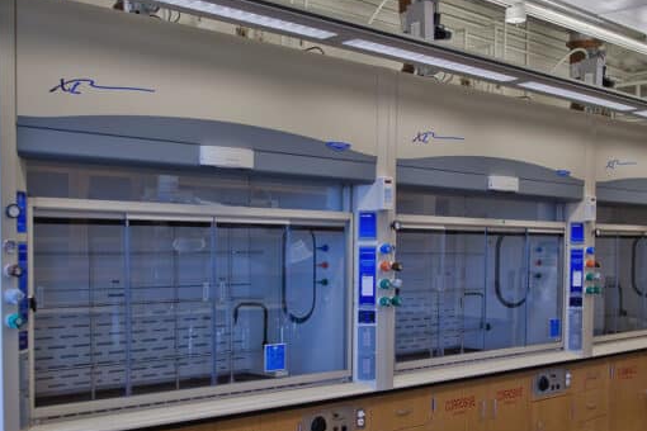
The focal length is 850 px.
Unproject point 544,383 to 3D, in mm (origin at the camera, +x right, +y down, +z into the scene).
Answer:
(1392, 1055, 5237)

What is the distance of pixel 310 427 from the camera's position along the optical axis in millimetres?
3868

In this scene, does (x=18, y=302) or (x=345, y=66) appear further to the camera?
(x=345, y=66)

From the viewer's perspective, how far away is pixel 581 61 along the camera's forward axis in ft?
17.0

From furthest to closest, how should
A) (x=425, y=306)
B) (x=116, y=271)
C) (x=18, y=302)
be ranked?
(x=425, y=306) → (x=116, y=271) → (x=18, y=302)

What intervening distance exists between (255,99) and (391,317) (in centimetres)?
131

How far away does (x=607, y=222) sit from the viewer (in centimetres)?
634

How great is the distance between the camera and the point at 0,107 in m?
3.05

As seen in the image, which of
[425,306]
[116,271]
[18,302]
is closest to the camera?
[18,302]

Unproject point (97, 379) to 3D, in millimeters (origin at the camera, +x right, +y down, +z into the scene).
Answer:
(-938, 684, 3540)

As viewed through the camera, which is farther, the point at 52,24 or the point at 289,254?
the point at 289,254

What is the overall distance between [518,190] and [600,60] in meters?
0.92

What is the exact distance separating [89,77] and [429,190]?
2192mm

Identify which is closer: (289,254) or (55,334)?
(55,334)

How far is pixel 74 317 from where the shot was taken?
3505mm

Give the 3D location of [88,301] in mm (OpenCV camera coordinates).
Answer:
(-969, 357, 3554)

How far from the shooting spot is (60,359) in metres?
3.45

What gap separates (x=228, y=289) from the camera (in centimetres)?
403

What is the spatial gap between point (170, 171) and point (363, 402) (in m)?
1.45

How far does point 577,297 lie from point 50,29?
3.81m

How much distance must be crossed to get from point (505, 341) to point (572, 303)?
543 mm

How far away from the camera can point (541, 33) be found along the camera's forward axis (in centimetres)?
714

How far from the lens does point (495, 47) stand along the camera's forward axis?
6.39 meters
